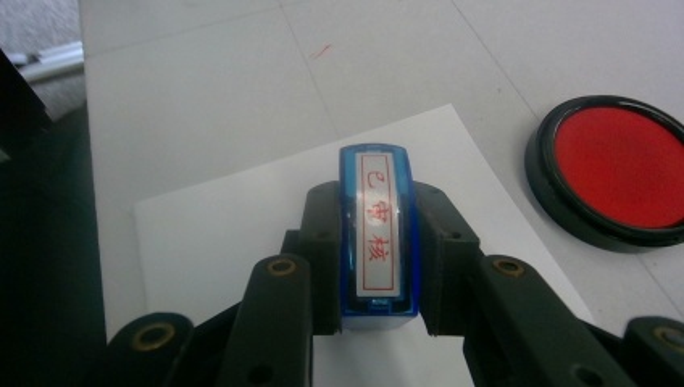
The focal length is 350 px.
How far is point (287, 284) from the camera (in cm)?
6.5
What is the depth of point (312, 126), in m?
0.162
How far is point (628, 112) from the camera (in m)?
0.152
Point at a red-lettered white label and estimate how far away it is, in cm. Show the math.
Location: (378, 263)
Edge pixels: (377, 153), (379, 295)
Span in the image = √((379 - 377)² + (295 - 153)²) = 142 px
Physical span ≈ 3.7 cm
Depth = focal length × physical span / span in the image = 350 × 3.7 / 142 = 9.1 cm
